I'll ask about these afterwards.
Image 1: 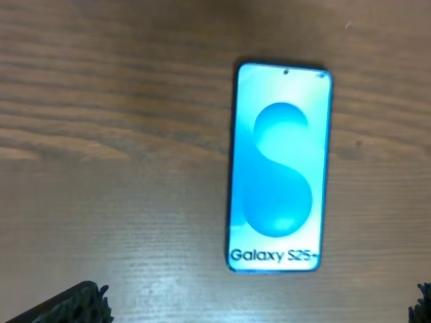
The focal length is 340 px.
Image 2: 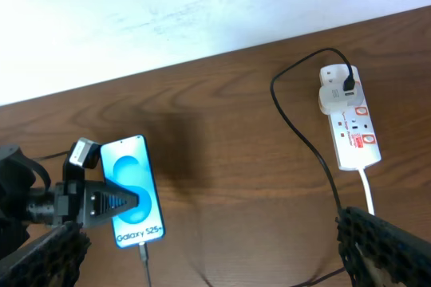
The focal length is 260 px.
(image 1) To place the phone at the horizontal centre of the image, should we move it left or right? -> left
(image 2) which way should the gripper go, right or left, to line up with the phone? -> left
